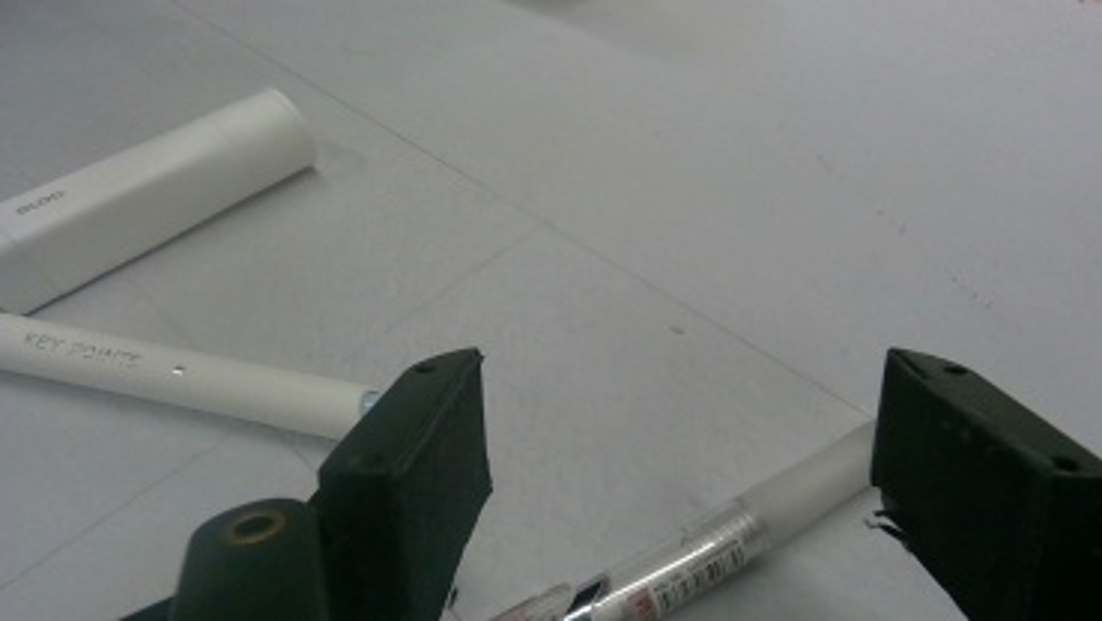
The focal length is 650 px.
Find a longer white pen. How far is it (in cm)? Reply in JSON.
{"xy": [282, 398], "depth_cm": 13.7}
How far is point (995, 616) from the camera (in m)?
0.073
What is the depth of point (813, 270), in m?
0.185
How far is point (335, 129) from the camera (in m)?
0.223
